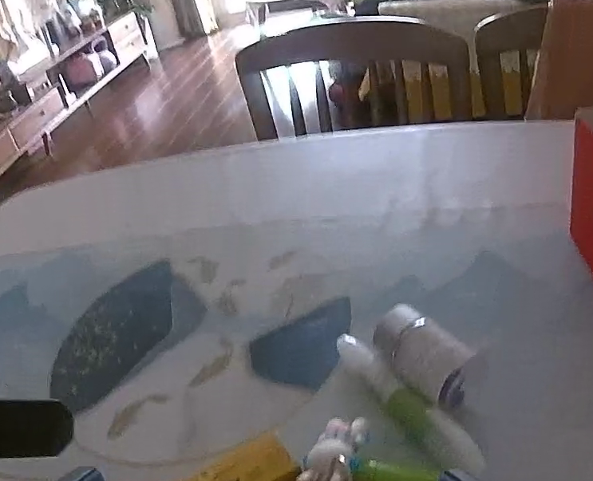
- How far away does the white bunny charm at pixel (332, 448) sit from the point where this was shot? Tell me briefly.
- It's 28.8 centimeters away.
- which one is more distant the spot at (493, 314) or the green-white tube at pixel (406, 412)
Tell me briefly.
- The spot at (493, 314).
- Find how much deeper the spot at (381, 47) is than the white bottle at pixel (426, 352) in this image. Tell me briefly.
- My estimate is 70.0 centimeters.
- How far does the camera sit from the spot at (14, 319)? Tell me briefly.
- Approximately 51.8 centimeters.
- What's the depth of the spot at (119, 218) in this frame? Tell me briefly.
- Depth: 63.4 centimeters.
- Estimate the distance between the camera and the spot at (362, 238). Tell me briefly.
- The camera is 50.2 centimeters from the spot at (362, 238).
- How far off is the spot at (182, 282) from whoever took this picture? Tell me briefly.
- That's 50.3 centimeters.
